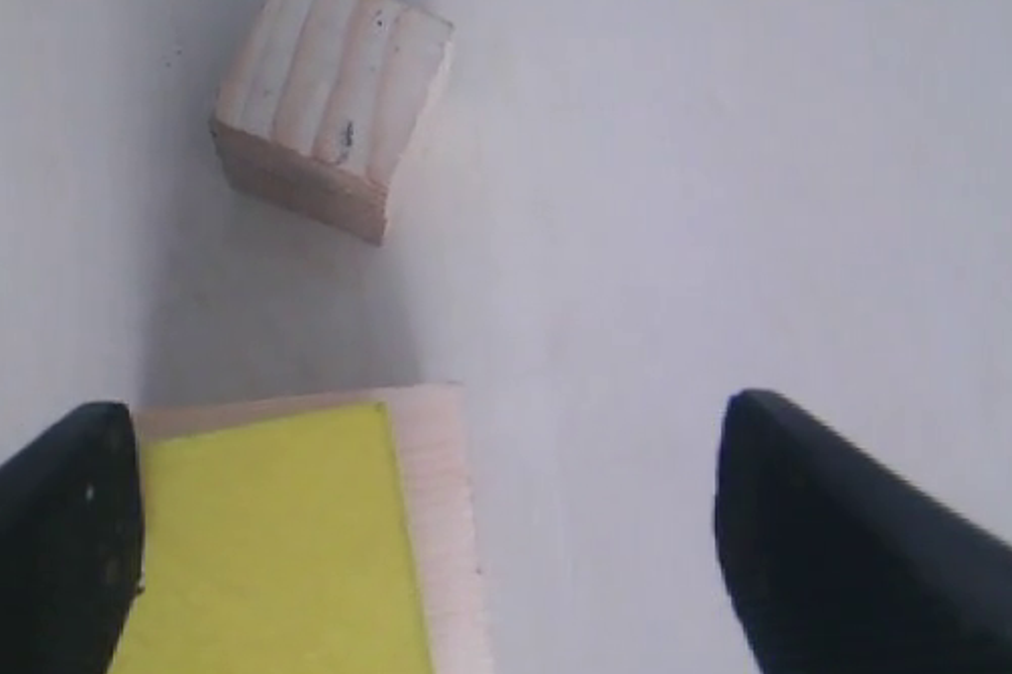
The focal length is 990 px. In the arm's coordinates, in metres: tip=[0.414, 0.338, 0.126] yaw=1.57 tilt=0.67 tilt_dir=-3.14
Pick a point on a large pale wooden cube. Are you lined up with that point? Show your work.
Large pale wooden cube: at (336, 79)
Where the gripper would land if lowered vertically: (417, 485)
Offset right in the picture: about -0.022 m
Offset up in the picture: about 0.101 m
Picture right, in the arm's axes = (cos(yaw), sin(yaw)) = (cos(1.57), sin(1.57)) = (0.001, 1.000)
Picture up, in the arm's axes = (-sin(yaw), cos(yaw)) = (-1.000, 0.001)
Move = offset right * picture right + offset up * picture up = -0.022 * (0.001, 1.000) + 0.101 * (-1.000, 0.001) = (-0.101, -0.022) m
New position = tip + move = (0.414, 0.338) + (-0.101, -0.022) = (0.313, 0.316) m
Distance to move = sqrt((-0.101)^2 + (-0.022)^2) = 0.103 m
Lined up (within 0.02 m)? 0.103 >= 0.02, so no
